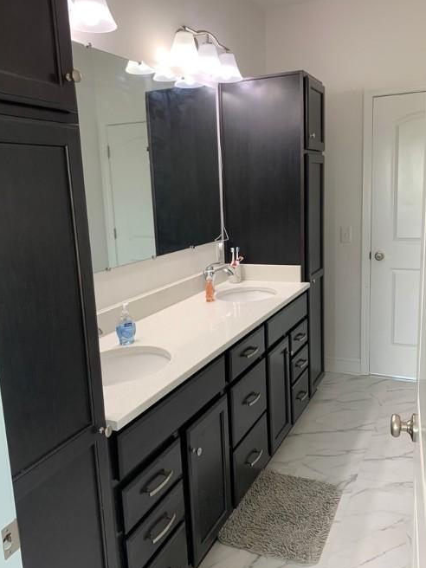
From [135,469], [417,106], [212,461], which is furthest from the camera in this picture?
[417,106]

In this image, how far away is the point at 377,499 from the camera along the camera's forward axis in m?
2.29

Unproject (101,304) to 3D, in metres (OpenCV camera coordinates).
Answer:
(-0.47, 0.09, 2.08)

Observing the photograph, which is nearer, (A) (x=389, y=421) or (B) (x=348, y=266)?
(A) (x=389, y=421)

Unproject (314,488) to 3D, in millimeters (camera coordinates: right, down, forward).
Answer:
(493, 992, 2385)

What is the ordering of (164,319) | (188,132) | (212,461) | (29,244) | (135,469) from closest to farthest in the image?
(29,244)
(135,469)
(212,461)
(164,319)
(188,132)

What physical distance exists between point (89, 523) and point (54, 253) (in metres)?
0.67

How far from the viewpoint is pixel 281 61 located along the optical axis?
365 cm

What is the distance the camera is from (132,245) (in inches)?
88.2

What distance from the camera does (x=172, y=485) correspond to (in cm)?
160

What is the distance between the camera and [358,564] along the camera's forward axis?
1.91 meters

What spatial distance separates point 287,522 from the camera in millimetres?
2153

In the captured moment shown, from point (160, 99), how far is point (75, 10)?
2.28 ft

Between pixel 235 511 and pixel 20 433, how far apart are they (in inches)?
60.8

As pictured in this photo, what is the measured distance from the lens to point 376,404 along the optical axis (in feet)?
10.8

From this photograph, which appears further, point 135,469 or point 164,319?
point 164,319

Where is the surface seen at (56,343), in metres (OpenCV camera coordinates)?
(-0.34, 0.13, 1.06)

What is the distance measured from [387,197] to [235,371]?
6.92ft

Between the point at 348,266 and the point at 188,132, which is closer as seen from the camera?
the point at 188,132

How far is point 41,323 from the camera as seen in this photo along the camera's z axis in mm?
1011

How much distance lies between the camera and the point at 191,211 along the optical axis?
109 inches

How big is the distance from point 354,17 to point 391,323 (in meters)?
2.16

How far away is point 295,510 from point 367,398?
1.37m
